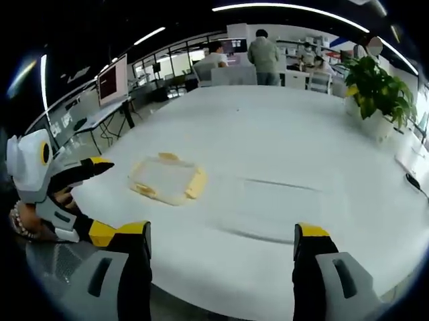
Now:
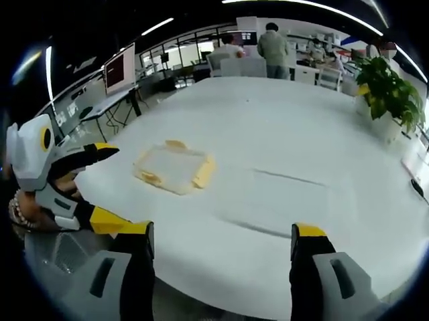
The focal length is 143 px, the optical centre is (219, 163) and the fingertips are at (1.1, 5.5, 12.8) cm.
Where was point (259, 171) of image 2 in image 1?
[250, 180]
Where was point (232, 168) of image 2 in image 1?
[223, 178]
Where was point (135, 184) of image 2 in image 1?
[130, 196]
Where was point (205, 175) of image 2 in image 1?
[197, 186]
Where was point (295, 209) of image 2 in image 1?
[288, 214]
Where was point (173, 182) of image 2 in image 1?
[167, 193]
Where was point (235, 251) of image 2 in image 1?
[231, 259]
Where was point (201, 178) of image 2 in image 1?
[194, 189]
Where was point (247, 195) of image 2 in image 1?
[240, 204]
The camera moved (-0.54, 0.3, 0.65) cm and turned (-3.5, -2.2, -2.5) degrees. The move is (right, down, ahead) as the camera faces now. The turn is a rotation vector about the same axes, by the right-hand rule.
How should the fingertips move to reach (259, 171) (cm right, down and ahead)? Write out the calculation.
Match in image 1: (250, 180)
Lens distortion: small
Corrected for the turn = (250, 180) rotated by (3.5, 2.2, 2.5) degrees = (255, 173)
Disparity in x = 255 − 259 = -4 px, too small to triangulate
Estimated depth ≈ 25.8 cm
Right of the camera ≈ 7.5 cm
Down from the camera ≈ 1.6 cm
Offset = (right, down, depth) − fingertips = (7.5, 1.6, 25.8) − (1.1, 5.5, 12.8) = (6.4, -3.9, 13.0) cm
Is that point where the fingertips would close? no
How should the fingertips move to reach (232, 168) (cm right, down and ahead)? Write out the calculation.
Match in image 1: (223, 178)
Lens distortion: small
Corrected for the turn = (223, 178) rotated by (3.5, 2.2, 2.5) degrees = (228, 170)
Disparity in x = 228 − 232 = -4 px, too small to triangulate
Estimated depth ≈ 27.3 cm
Right of the camera = (x − centre x) × depth ÷ focal length = (232 − 219) × 27.3 ÷ 143 = 2.5 cm
Down from the camera = (y − centre y) × depth ÷ focal length = (168 − 163) × 27.3 ÷ 143 = 1.0 cm
Offset = (right, down, depth) − fingertips = (2.5, 1.0, 27.3) − (1.1, 5.5, 12.8) = (1.4, -4.5, 14.5) cm
Is that point where the fingertips would close? no
